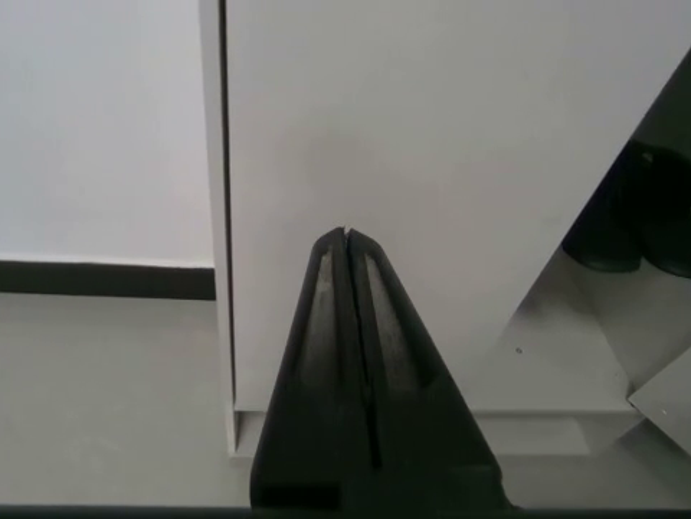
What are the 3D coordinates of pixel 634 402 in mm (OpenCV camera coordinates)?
(322, 161, 553)

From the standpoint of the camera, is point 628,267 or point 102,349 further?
point 102,349

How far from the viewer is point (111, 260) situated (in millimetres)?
656

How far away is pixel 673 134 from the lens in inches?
21.16

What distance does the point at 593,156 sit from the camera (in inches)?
11.14

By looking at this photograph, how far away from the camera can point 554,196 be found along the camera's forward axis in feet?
0.99

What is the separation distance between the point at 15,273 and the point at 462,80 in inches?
27.05

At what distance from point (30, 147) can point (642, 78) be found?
589 mm

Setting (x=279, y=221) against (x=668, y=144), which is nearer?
(x=279, y=221)

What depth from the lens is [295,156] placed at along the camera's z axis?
25.1cm

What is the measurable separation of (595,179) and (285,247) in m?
0.19

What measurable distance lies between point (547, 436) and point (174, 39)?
25.97 inches

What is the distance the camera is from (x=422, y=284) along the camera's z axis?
34.4 centimetres

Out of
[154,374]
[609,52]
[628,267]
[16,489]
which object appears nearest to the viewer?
[609,52]

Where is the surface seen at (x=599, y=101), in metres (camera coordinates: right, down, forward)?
(0.131, -0.082, 0.257)

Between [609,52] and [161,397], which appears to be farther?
[161,397]

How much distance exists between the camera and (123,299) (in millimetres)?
702

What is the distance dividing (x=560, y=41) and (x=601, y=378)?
47.2 cm

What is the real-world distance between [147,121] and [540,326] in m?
0.54

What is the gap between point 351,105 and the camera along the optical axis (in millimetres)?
236

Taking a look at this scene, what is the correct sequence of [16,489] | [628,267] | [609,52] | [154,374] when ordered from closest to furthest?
[609,52]
[628,267]
[16,489]
[154,374]

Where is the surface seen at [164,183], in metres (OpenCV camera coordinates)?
(-0.227, -0.095, 0.578)

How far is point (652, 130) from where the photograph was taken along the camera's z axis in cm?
56.2
